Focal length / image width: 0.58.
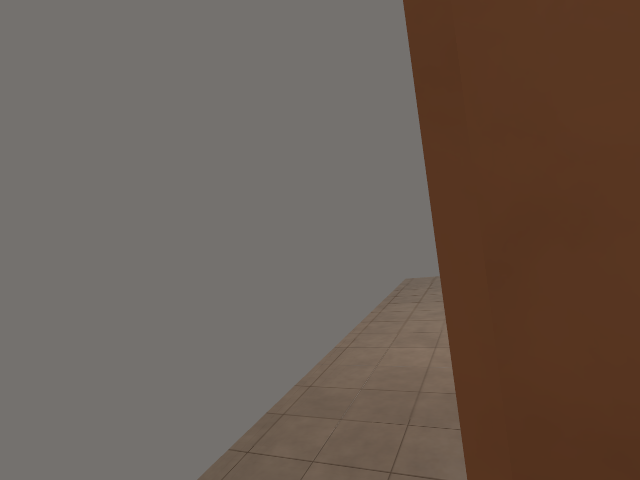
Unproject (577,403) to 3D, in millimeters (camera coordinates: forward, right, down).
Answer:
(484, 327, 208)

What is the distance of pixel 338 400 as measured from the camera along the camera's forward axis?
189.5 cm

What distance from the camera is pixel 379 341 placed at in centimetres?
267.9

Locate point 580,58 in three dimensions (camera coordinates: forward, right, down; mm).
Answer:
(447, 305, -213)

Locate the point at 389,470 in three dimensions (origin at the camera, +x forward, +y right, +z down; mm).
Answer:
(1327, 242, 802)

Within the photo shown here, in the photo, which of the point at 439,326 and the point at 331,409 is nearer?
the point at 331,409

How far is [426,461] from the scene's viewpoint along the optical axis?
4.412 feet

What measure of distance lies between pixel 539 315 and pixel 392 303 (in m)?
3.308

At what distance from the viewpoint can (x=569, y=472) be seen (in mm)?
496

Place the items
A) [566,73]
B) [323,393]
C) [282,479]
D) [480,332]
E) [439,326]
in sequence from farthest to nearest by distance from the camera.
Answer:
[439,326] → [323,393] → [282,479] → [480,332] → [566,73]

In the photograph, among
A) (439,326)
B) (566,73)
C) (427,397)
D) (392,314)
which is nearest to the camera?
(566,73)

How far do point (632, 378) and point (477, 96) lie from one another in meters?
0.394

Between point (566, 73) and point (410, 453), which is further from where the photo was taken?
point (410, 453)

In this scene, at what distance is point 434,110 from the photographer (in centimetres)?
51.8

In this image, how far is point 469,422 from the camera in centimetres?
54.2

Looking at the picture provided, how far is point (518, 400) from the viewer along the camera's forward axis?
0.512 m

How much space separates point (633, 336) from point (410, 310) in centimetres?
299.6

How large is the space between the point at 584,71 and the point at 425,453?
1.358m

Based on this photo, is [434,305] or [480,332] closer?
[480,332]

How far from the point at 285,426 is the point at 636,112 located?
1.704m

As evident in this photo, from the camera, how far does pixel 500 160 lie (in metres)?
0.492

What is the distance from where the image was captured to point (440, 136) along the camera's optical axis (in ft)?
1.700

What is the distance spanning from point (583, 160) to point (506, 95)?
4.76 inches
